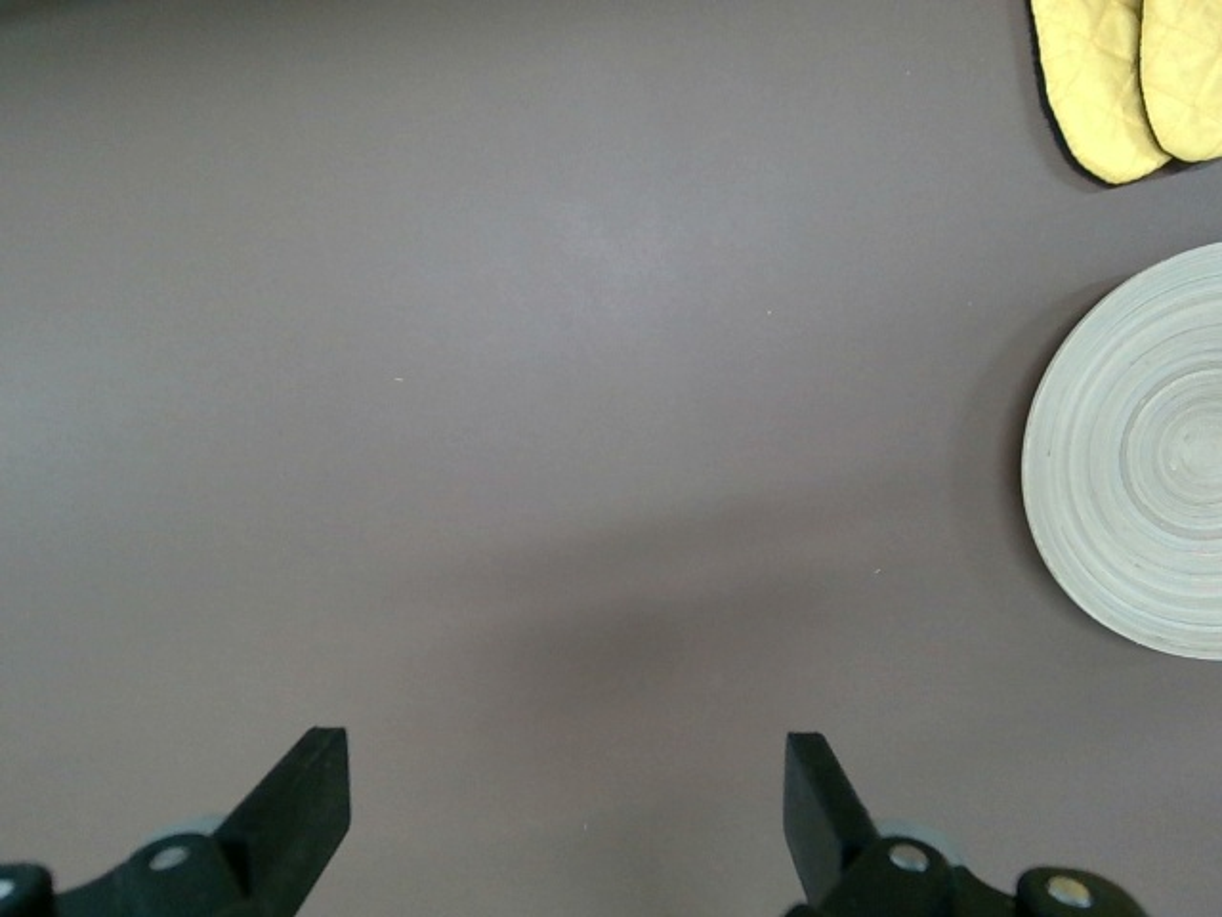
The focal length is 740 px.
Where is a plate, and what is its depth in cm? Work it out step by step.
Position in the image: (1121, 447)
Edges: (1121, 285), (1121, 633)
Apparent span = 633 - 285 = 348 px
Actual span ~ 25.7 cm
Depth = focal length * actual span / apparent span = 740 * 25.7 / 348 = 54.6 cm
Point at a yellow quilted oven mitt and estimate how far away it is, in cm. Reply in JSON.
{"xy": [1083, 37], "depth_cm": 49.7}
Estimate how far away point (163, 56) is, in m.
0.53
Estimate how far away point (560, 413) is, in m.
0.56
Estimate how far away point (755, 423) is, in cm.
55.4
